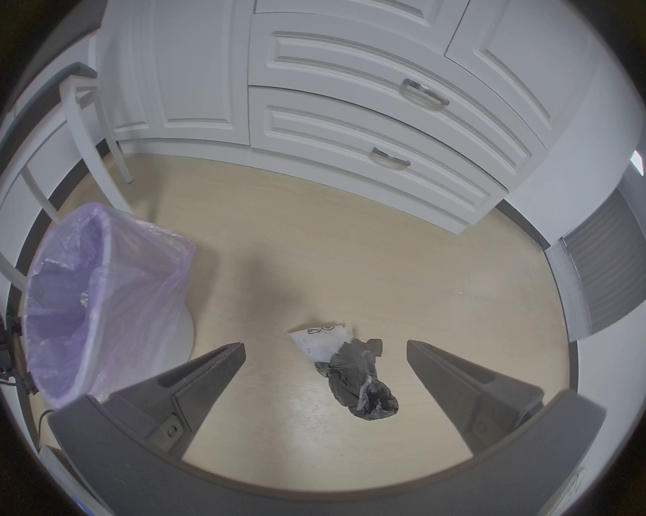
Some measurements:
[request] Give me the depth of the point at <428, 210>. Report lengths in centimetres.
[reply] Approx. 52.7 cm.
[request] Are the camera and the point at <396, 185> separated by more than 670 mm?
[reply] No.
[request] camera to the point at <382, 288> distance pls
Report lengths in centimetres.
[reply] Approx. 40.2 cm.
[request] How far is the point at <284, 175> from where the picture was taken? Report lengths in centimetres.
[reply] Approx. 53.2 cm.
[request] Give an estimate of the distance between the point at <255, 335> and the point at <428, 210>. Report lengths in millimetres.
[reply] Approx. 619 mm.
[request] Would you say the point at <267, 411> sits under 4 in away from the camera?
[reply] No.
